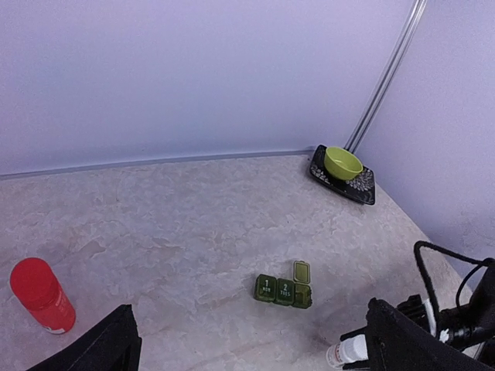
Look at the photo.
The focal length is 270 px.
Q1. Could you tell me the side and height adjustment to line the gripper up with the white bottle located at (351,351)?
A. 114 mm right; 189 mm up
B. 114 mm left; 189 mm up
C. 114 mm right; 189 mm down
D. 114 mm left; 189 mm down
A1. C.

